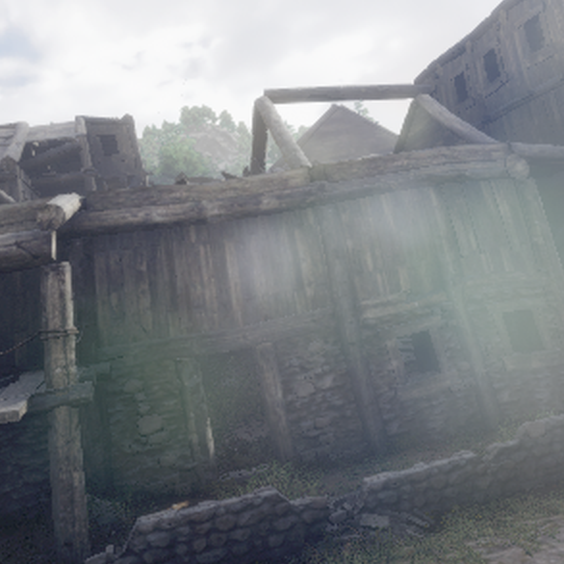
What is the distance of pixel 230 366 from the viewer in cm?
2087

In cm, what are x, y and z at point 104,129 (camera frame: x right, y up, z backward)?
(-844, 751, -3000)

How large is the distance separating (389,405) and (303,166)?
204 inches

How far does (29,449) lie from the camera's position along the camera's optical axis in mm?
11704

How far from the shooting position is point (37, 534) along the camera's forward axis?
36.0 feet

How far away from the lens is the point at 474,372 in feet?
41.9

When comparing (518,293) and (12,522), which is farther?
(518,293)

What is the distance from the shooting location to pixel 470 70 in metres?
19.1

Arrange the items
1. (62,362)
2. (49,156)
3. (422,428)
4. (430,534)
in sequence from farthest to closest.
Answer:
(49,156) → (422,428) → (62,362) → (430,534)

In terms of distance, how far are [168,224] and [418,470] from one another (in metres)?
6.35

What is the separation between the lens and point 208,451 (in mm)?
12003

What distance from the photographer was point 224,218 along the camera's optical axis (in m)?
12.3

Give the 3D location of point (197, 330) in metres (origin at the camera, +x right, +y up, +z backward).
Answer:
(-1.52, -0.80, -12.11)

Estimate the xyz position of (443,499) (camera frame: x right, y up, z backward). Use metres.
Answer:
(2.34, -3.00, -9.15)

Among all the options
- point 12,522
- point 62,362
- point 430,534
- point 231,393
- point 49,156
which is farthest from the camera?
point 49,156

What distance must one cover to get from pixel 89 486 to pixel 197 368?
2498 mm

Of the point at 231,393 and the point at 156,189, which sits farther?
the point at 231,393

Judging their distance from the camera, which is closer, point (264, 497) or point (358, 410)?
point (264, 497)

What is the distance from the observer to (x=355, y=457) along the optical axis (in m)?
12.4

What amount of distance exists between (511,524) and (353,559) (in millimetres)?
2005

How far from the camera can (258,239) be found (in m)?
12.4

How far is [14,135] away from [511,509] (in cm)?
2484

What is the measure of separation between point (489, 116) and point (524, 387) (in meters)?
9.15
